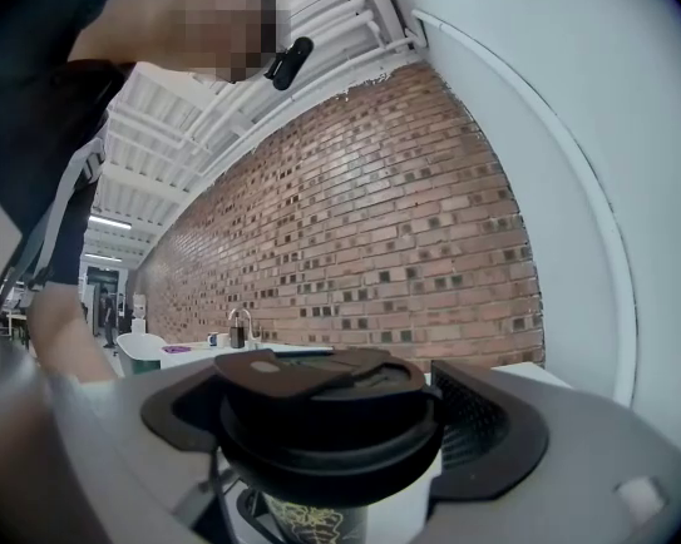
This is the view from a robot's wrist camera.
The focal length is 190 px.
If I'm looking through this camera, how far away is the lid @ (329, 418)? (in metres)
I'd estimate 0.078 metres.

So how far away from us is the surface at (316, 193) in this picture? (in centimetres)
98.6 centimetres.

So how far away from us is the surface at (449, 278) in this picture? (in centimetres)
64.1 centimetres from the camera.

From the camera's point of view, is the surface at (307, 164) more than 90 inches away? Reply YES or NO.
NO.

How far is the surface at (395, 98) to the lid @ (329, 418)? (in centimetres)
I get 134.6 centimetres.

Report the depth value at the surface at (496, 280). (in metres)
Roughly 0.563 metres.

